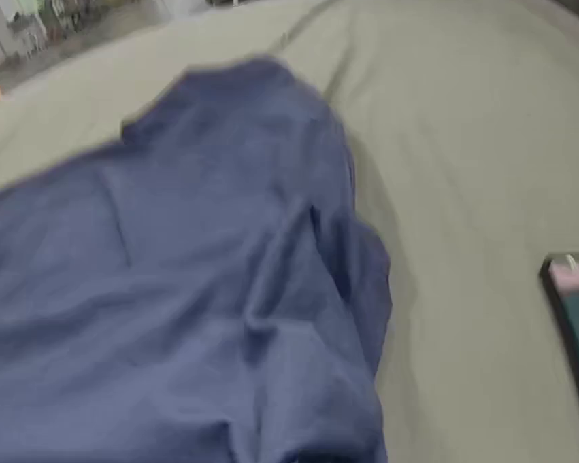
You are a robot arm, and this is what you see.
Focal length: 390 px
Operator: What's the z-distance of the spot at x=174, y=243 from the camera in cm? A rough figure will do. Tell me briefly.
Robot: 22 centimeters from the camera.
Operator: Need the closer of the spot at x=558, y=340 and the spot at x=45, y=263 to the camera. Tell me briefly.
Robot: The spot at x=558, y=340.
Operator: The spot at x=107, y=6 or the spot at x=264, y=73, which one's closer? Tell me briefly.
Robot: The spot at x=264, y=73.
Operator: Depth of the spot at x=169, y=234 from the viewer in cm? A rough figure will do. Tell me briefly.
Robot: Approximately 23 centimeters.
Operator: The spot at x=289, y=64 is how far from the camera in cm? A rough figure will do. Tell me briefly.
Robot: 46 centimeters from the camera.
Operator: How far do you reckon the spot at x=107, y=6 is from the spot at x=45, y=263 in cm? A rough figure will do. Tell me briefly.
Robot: About 813 centimeters, straight-line.
